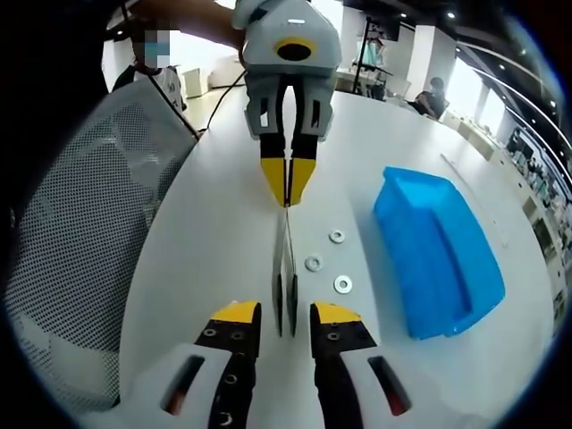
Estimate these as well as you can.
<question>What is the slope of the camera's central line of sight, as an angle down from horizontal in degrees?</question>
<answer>49</answer>
